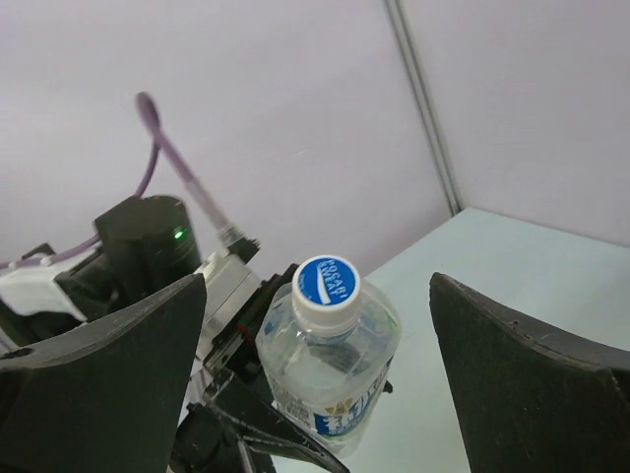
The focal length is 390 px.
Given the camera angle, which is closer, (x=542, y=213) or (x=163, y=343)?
(x=163, y=343)

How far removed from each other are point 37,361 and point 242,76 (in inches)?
31.00

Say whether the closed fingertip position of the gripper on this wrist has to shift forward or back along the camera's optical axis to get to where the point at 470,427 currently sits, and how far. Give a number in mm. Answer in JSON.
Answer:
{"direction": "back", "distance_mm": 39}

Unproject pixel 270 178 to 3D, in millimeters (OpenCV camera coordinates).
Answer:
(-108, -132, 848)

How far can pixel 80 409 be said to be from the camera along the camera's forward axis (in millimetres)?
73

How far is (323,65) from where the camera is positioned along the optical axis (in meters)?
0.824

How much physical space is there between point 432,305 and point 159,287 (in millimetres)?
209

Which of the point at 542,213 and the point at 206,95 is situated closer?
the point at 206,95

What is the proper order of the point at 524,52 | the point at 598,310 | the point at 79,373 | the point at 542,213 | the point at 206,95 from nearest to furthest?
the point at 79,373, the point at 598,310, the point at 524,52, the point at 206,95, the point at 542,213

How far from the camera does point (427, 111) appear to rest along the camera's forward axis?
930 millimetres

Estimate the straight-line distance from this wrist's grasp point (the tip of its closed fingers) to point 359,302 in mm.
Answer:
28

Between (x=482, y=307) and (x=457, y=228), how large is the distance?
0.904 meters

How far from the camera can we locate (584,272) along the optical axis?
2.176ft

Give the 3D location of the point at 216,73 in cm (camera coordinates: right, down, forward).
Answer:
(-20.2, -32.3, 74.8)

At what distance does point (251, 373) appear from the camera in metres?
0.277

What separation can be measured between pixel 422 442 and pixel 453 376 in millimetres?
486

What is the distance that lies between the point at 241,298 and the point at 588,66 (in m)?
0.635

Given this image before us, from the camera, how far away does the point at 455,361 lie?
0.122m

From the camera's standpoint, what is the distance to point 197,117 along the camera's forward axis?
75.7cm

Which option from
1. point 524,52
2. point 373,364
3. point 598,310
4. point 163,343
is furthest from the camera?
point 524,52

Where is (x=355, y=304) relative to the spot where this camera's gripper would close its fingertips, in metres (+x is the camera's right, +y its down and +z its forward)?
(0.017, 0.011, 0.013)

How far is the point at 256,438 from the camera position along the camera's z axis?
0.262 meters

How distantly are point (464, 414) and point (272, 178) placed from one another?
30.39 inches

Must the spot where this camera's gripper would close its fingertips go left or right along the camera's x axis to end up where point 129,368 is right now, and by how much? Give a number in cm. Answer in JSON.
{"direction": "left", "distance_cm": 4.4}

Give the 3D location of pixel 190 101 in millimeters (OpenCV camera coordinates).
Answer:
(-251, -266, 745)

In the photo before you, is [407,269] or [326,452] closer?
[326,452]

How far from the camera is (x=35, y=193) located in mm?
688
